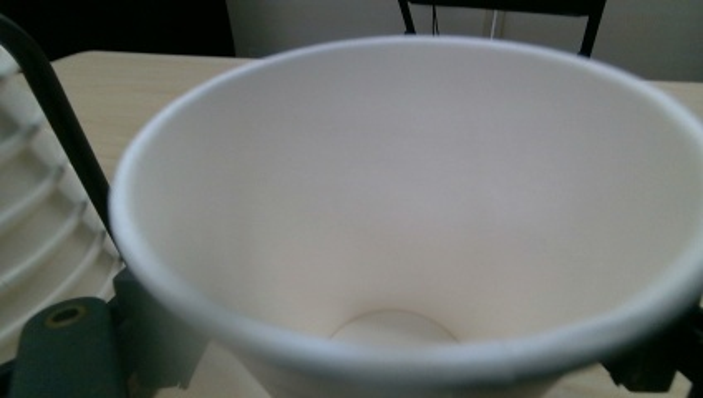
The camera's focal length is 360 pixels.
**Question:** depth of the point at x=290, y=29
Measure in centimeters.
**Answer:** The point at x=290, y=29 sits about 149.0 cm away.

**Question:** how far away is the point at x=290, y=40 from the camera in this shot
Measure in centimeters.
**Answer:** Its depth is about 152.1 cm.

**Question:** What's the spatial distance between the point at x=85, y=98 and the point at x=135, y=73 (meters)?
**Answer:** approx 0.072 m

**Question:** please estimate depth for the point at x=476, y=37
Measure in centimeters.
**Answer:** That's 123.3 cm.

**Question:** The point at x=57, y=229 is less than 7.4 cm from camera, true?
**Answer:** Nope.

